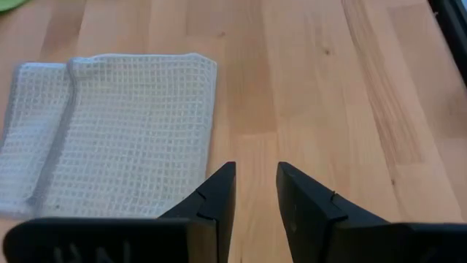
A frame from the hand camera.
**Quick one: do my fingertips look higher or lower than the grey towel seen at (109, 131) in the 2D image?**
The fingertips are lower in the 2D image.

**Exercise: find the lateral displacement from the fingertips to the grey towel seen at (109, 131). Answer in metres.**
Looks like 0.144 m left.

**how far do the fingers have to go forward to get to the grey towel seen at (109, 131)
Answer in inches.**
Around 5.4 in forward.

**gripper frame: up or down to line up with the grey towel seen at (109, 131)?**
The gripper should go down.

